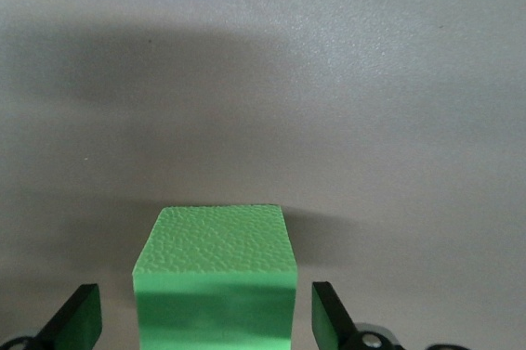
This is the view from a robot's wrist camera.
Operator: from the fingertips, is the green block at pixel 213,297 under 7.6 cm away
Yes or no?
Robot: Yes.
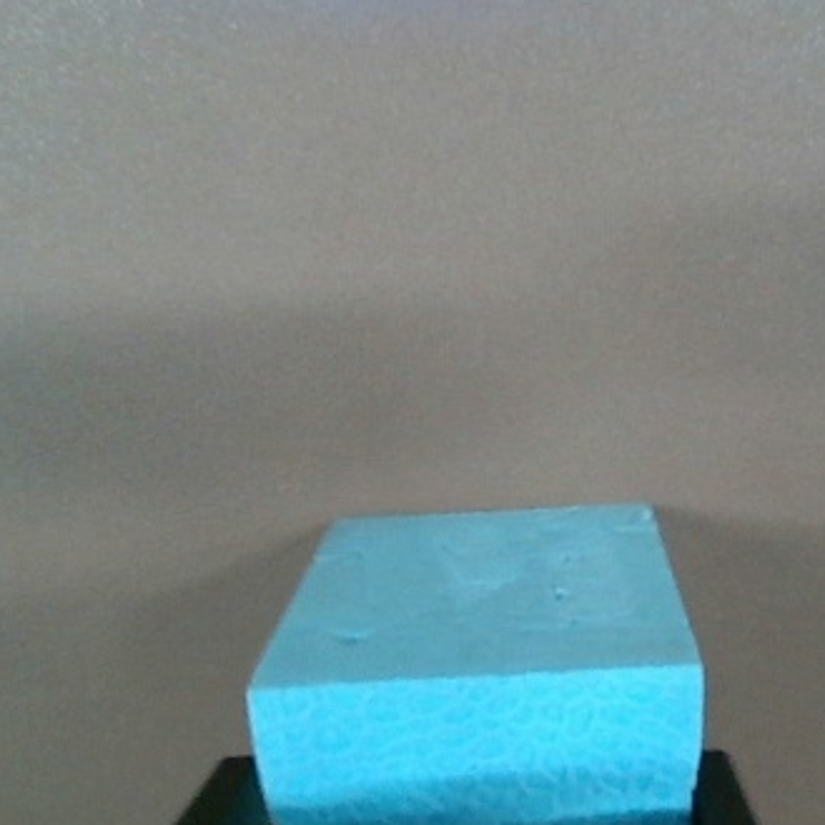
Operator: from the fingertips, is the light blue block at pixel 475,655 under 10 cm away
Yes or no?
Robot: Yes.
